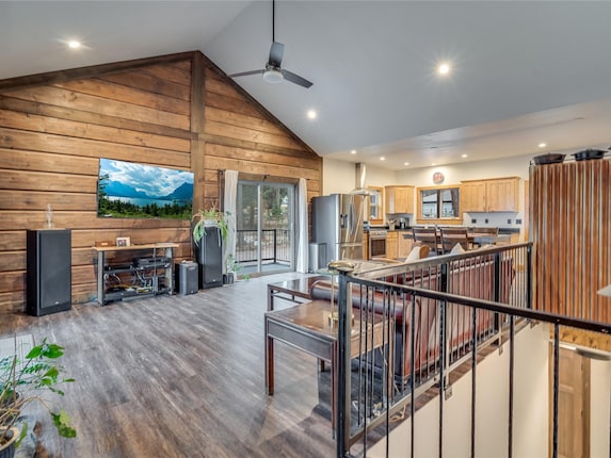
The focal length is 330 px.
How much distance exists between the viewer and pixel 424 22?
165 inches

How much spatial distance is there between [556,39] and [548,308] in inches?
125

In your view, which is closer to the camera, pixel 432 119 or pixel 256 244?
pixel 432 119

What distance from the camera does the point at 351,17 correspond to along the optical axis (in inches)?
178

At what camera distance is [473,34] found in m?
4.10

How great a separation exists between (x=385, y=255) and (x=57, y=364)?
25.0 ft

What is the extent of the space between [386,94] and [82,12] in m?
4.25

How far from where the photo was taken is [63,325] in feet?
13.0

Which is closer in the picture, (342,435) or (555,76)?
(342,435)

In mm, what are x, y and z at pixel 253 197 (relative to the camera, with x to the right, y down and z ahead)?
(-1156, -694, 7295)

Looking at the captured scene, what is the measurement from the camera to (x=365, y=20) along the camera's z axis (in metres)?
4.49

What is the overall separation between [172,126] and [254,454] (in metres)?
5.57

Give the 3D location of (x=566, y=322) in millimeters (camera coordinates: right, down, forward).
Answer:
(885, 316, 1125)

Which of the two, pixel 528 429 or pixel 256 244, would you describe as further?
pixel 256 244

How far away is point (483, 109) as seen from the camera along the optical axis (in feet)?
16.9

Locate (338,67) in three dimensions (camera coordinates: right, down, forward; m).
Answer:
(0.54, -2.65, 5.43)

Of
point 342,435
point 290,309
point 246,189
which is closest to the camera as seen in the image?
point 342,435

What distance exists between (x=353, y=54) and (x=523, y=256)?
3.73 m

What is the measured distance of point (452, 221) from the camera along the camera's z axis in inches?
365

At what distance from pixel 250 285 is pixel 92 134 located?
3605mm

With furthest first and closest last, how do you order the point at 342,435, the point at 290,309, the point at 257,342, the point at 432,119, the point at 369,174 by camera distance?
the point at 369,174 → the point at 432,119 → the point at 257,342 → the point at 290,309 → the point at 342,435

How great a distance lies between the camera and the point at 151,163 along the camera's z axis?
5.70 metres

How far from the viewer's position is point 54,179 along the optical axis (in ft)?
15.7
